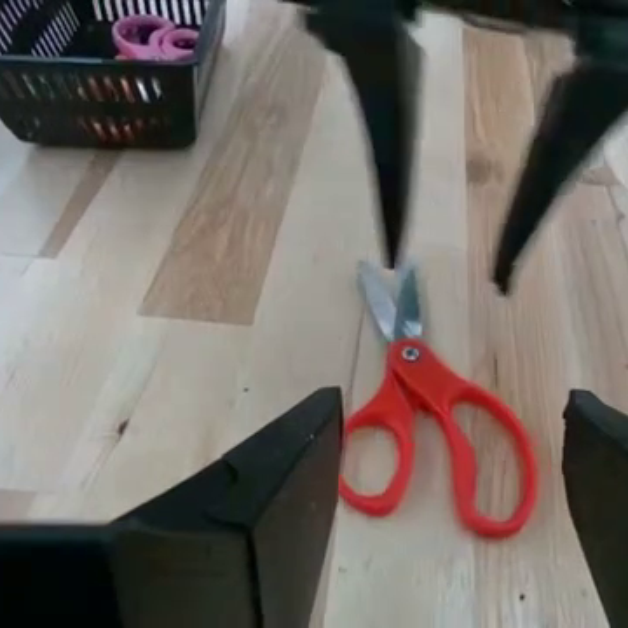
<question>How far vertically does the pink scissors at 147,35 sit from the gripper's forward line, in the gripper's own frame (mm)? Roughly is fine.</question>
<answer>up by 97</answer>
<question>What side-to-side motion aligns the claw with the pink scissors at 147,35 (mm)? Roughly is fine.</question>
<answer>left by 169</answer>
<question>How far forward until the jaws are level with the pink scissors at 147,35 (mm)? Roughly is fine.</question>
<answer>304</answer>
